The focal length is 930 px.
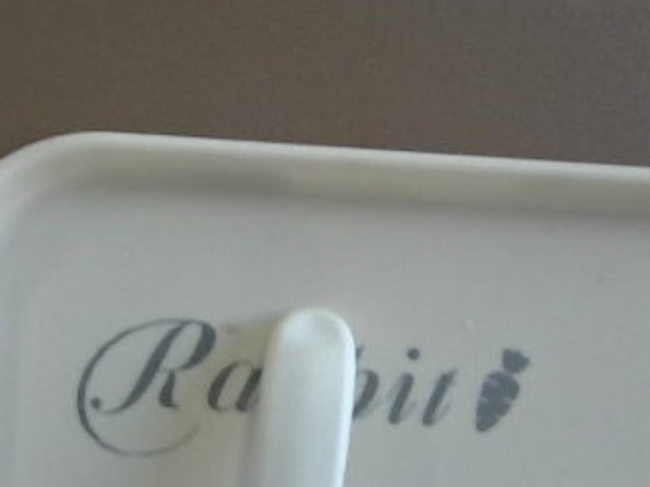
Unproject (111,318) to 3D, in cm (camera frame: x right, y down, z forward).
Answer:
(-4.2, 1.5, 18.2)

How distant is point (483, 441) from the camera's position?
0.19 metres

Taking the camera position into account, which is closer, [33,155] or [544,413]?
[33,155]

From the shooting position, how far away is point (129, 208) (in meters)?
0.18

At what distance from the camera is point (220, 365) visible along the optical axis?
18.4 centimetres

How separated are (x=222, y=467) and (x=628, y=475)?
80mm

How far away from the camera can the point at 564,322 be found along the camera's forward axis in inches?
7.33

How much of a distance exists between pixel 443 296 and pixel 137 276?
0.06 metres

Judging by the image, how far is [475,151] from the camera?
0.606ft

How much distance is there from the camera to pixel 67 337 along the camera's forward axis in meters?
0.18

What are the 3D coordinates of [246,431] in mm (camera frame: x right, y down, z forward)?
(-16, 37, 185)

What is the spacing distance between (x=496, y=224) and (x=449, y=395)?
0.114 ft

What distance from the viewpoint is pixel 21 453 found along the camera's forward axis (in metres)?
0.18

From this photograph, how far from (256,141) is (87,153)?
0.110 ft

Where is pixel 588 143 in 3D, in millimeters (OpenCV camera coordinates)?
(52, -20, 186)

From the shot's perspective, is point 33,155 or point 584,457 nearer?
point 33,155

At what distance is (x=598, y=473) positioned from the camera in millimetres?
189

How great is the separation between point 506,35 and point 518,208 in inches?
1.34

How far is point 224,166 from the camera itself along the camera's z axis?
0.570 feet
